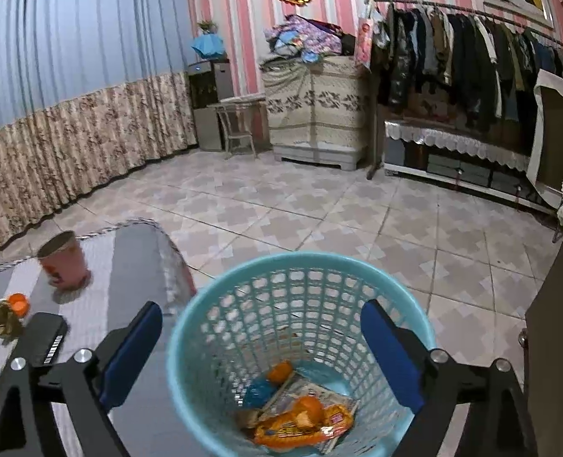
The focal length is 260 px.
- Quick one: depth of the point at (x=439, y=119)? Measure in meters. Answer in JSON.
- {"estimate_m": 1.68}
- How far away from the viewer does the point at (x=151, y=162) sit? Measure in meters. Answer in JSON.
- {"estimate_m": 2.63}
- How far off is the point at (x=278, y=417) from whoever took this picture? Measure in meters. Answer in JSON.
- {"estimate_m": 0.30}
- The point at (x=191, y=123) and the point at (x=483, y=181): which of them is farther from the lens? Answer in JSON.
- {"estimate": "point at (x=191, y=123)"}
